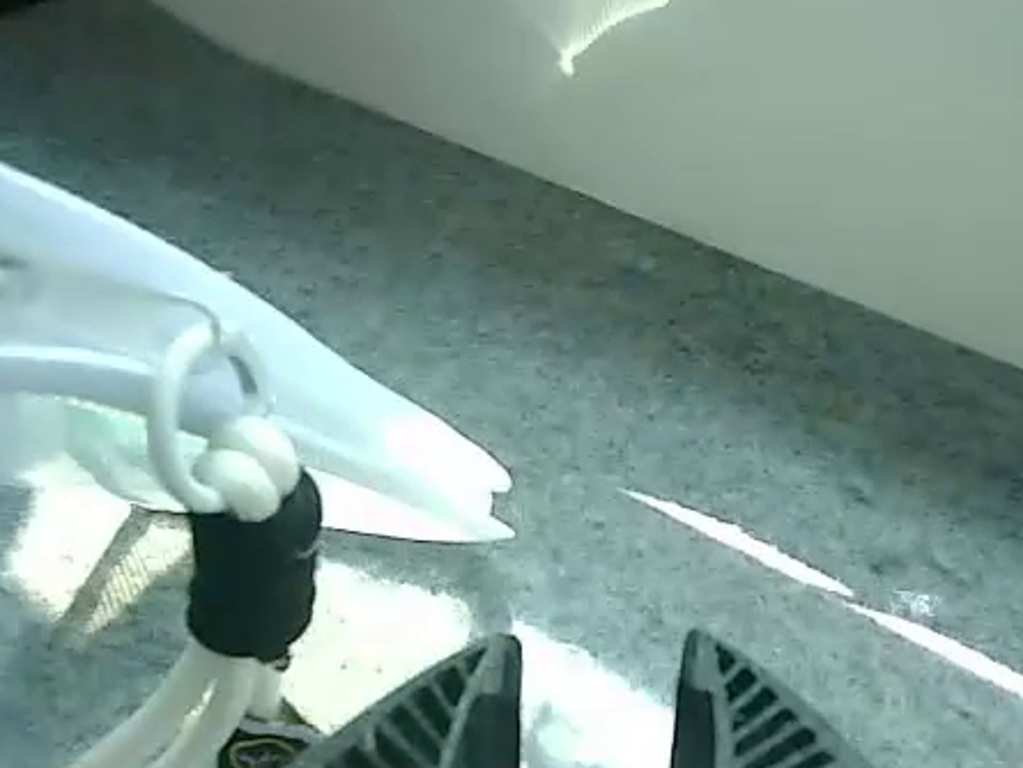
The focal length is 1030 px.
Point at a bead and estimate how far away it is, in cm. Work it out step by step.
Pixel: (251, 564)
Edges: (195, 564), (317, 567)
Size in pixels = sqrt((317 - 195)^2 + (567 - 564)^2) = 122 px
True size ≈ 1.5 cm
Depth = focal length * true size / size in pixels = 1030 * 1.5 / 122 = 12.7 cm
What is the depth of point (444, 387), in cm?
38.2
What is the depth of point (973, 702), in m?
0.297
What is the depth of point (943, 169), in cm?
40.1
